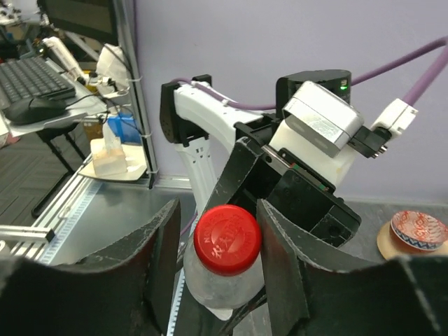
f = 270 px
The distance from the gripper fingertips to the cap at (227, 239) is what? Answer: 3.0 cm.
